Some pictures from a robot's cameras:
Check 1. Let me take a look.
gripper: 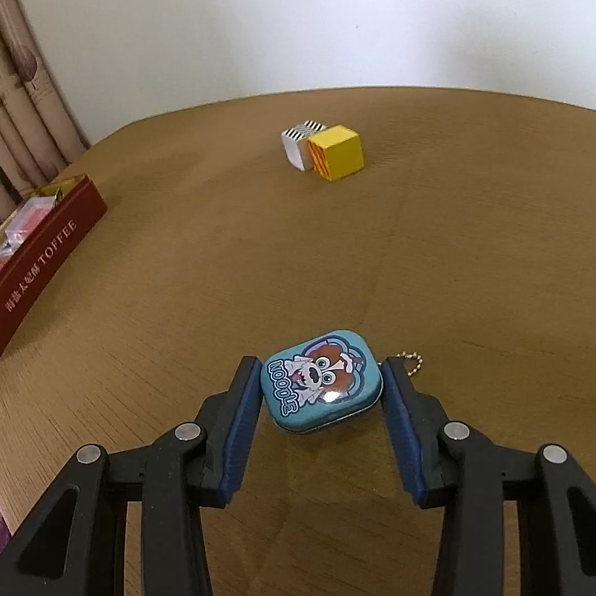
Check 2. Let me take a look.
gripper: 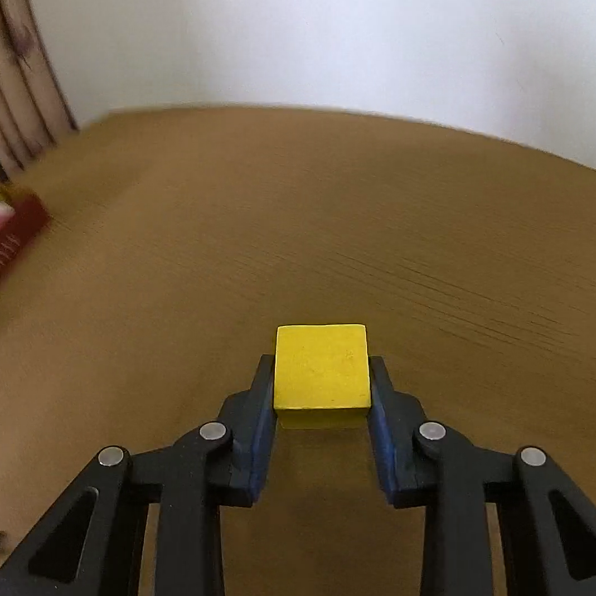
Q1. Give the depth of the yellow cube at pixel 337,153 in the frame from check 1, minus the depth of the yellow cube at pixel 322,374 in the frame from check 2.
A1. 0.142 meters.

